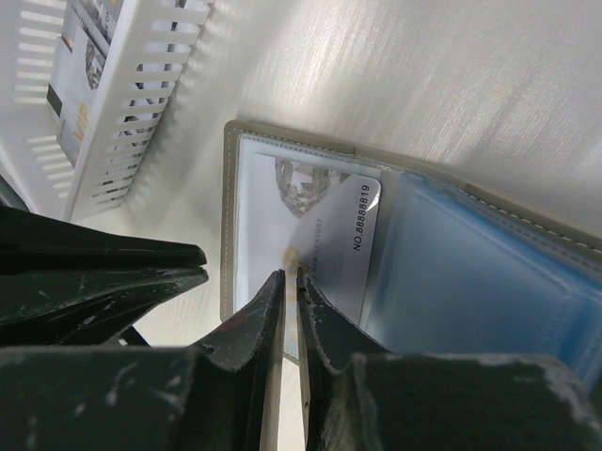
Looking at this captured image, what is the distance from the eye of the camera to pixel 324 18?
0.122m

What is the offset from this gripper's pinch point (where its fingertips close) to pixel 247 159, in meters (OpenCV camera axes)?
(-0.018, -0.049, 0.004)

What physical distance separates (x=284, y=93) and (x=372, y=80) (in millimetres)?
36

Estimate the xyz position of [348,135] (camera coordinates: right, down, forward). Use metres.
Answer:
(0.017, -0.032, 0.128)

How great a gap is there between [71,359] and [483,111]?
108 mm

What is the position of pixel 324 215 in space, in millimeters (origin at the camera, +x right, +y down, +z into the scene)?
(9, -5, 137)

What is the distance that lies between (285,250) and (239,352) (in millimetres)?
84

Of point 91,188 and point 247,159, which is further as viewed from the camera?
point 91,188

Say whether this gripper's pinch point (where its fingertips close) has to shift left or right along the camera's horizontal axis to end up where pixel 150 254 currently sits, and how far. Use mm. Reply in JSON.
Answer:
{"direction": "left", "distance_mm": 63}

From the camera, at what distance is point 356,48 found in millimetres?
118

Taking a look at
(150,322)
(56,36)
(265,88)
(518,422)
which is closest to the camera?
(518,422)

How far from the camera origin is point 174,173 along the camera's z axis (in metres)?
0.193

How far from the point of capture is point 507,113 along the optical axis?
0.321ft

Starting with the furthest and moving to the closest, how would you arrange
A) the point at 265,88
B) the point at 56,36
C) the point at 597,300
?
the point at 56,36
the point at 265,88
the point at 597,300

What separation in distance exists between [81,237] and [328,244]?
0.098 metres

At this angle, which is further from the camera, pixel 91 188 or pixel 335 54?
pixel 91 188

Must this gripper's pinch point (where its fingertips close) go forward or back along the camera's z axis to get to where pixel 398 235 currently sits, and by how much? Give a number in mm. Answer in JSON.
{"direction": "back", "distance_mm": 24}

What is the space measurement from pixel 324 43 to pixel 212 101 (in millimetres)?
61

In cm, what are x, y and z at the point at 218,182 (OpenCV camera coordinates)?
(-3.9, -2.2, 17.4)

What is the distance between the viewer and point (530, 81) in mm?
93

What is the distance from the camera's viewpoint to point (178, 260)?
17.3 centimetres

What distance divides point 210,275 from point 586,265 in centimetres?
16.1

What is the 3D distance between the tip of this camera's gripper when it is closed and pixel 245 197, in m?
0.040

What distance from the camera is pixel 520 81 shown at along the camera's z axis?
9.4cm

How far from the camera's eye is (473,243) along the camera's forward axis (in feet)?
0.344

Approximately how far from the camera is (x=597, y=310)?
0.291 ft

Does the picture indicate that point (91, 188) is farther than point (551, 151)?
Yes
